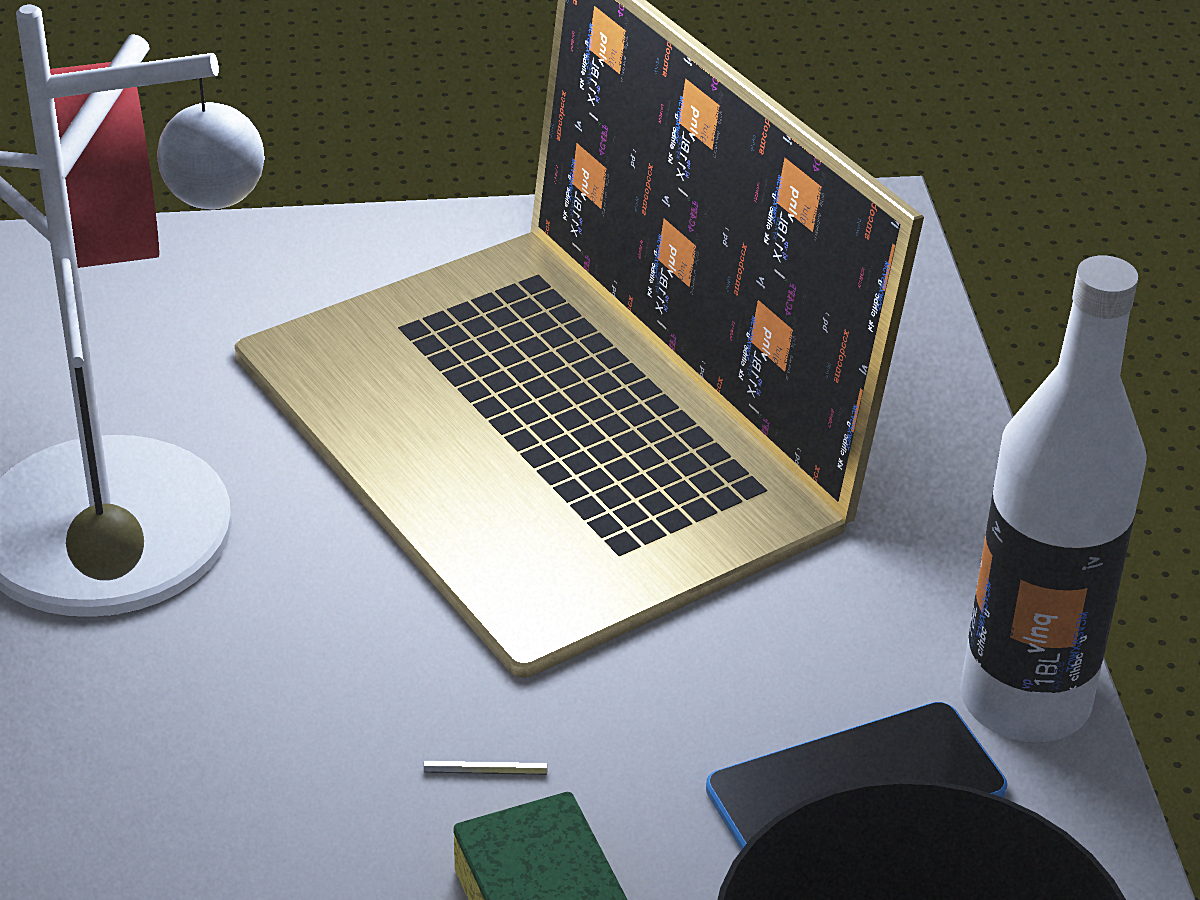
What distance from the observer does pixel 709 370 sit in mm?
1605

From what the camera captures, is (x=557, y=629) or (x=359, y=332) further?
(x=359, y=332)

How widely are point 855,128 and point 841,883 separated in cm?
242.7

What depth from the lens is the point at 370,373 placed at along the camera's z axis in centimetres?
162.3

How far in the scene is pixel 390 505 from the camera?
5.008 ft

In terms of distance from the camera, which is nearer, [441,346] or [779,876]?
[779,876]

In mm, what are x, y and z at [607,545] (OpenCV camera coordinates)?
(5, 58, 1504)

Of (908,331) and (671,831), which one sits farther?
(908,331)

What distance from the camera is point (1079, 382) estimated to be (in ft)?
4.153

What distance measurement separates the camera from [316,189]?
3.437 metres

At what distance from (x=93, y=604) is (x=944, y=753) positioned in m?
0.499

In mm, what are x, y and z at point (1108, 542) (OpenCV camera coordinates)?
(268, 49, 1312)

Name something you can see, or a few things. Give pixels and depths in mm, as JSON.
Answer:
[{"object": "laptop", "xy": [619, 354], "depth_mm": 1642}, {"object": "bottle", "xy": [1059, 527], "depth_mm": 1300}]

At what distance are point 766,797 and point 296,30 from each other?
101.87 inches

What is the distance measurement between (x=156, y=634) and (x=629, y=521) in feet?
0.957

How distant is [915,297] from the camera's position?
67.66 inches

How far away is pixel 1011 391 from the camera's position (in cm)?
313.6

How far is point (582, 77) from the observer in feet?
5.379
